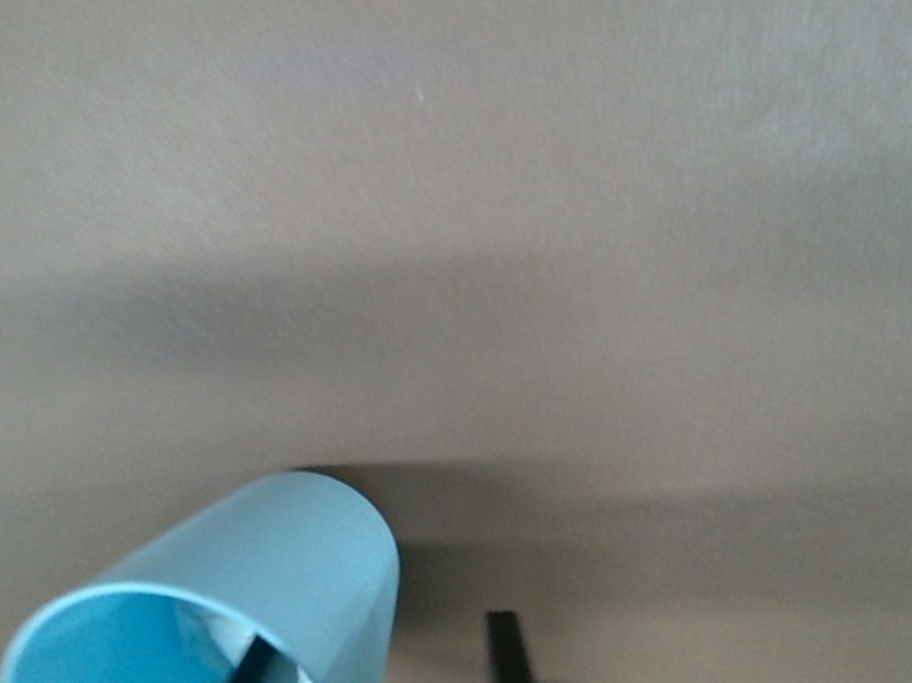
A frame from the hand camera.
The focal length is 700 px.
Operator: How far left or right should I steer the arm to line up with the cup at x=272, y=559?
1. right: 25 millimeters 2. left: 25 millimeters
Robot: 2. left: 25 millimeters
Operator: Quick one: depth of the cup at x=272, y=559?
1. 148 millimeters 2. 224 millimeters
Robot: 1. 148 millimeters
